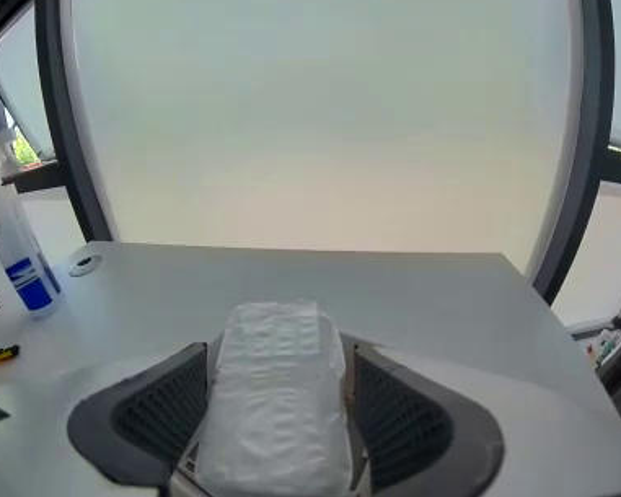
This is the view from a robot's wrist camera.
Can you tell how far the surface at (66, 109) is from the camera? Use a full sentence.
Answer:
Seen from the camera, the surface at (66, 109) lies at a depth of 50.0 cm.
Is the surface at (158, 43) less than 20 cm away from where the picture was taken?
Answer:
No
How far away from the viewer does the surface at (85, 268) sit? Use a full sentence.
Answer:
From where the picture was taken, the surface at (85, 268) is about 32.6 cm away.
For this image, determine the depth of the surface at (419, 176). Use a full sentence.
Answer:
The camera sees the surface at (419, 176) at a depth of 64.4 cm.
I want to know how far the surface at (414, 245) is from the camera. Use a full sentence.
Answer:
The distance from the camera to the surface at (414, 245) is 75.1 cm.
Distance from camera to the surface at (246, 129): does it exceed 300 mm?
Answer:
Yes
